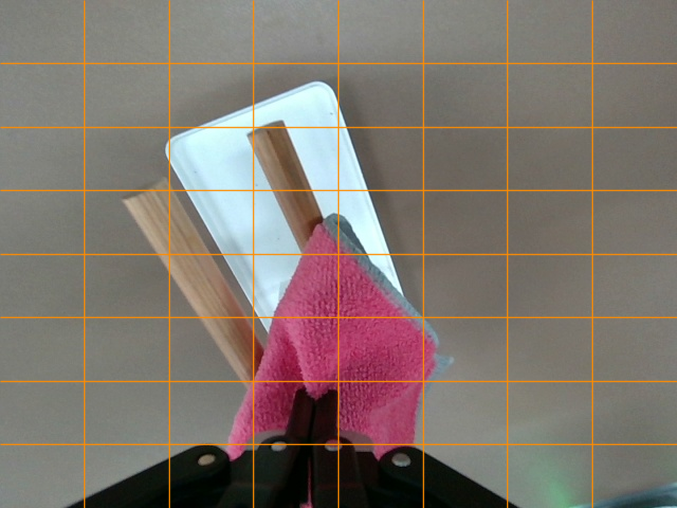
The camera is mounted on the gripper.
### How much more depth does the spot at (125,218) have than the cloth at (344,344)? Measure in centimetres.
10.5 cm

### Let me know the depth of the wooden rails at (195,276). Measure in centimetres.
13.6 cm

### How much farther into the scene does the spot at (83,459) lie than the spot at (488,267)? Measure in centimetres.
5.9 cm

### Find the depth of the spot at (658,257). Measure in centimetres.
31.5 cm

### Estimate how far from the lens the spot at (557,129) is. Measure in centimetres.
26.0 cm

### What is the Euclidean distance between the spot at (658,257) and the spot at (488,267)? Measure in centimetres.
13.7 cm

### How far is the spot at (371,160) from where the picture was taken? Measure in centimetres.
25.9 cm

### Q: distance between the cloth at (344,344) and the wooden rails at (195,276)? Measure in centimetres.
6.0 cm

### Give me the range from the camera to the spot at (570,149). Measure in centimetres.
26.7 cm

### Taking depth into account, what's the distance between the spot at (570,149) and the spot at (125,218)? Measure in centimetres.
29.3 cm

